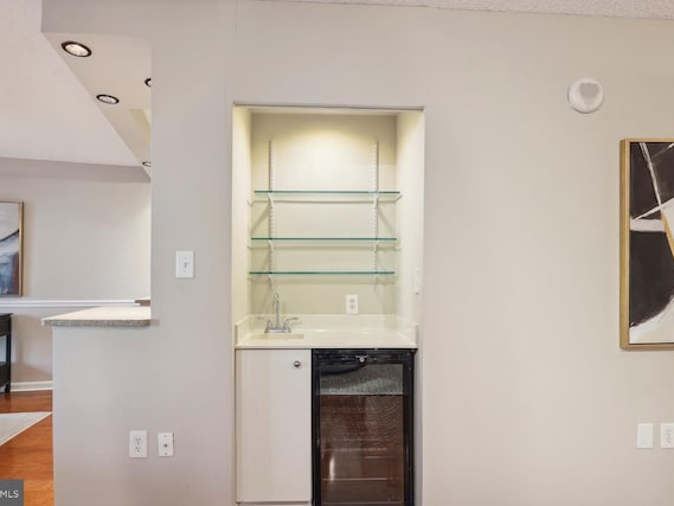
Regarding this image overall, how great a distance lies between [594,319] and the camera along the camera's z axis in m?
1.82

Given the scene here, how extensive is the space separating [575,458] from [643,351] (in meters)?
0.60

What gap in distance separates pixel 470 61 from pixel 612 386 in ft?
5.53

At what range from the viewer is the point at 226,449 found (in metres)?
1.68

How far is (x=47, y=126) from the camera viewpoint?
9.69ft

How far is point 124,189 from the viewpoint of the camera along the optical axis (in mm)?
4016

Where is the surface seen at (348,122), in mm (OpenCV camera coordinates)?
(69, -796, 2269)

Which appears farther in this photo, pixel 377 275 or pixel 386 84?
pixel 377 275

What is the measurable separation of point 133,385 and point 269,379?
0.61 metres

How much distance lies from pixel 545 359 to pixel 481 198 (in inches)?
32.3

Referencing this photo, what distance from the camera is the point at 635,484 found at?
182 centimetres

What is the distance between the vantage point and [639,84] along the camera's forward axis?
185 centimetres

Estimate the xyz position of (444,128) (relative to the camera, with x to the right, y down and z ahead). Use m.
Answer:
(0.50, -0.59, 1.77)

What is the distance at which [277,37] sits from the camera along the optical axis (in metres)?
1.69

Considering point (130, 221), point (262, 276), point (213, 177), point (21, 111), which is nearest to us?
point (213, 177)

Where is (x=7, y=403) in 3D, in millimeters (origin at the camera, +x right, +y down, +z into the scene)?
(-3139, 1433, 3395)

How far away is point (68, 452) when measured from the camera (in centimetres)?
163

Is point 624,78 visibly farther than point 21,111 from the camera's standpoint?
No

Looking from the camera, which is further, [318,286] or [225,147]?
[318,286]

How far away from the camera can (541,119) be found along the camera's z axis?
181 cm

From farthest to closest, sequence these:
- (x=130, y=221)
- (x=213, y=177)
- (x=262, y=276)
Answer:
(x=130, y=221)
(x=262, y=276)
(x=213, y=177)

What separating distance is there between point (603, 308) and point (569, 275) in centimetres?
23

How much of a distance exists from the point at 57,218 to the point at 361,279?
3551 millimetres
